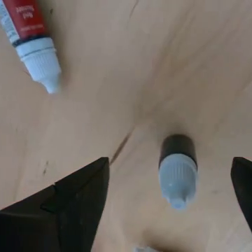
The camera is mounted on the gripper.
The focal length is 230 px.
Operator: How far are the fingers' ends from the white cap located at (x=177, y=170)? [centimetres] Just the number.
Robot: 1.2
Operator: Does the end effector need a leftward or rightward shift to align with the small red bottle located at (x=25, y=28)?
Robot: left
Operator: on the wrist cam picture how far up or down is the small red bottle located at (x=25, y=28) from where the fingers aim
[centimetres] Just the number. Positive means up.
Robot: 6.3
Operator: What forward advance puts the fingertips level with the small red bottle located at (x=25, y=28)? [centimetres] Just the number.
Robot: 1.3
